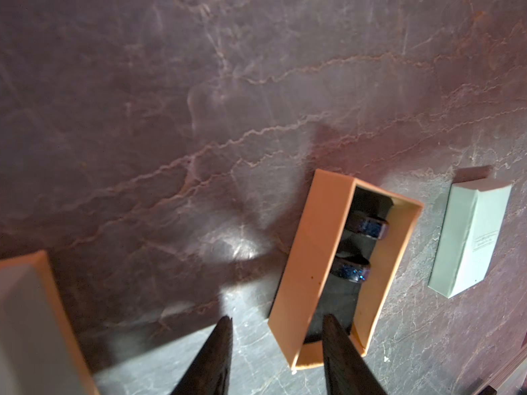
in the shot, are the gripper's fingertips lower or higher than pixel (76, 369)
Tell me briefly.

In the shot, the gripper's fingertips appear higher than pixel (76, 369).

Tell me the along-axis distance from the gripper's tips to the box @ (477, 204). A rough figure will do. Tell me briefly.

Looks like 0.07 m.

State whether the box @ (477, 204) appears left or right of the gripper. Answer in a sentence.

It's right for the box @ (477, 204).

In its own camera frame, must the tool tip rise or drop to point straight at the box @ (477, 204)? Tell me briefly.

Up, in its own frame.

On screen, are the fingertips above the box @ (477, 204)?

No.

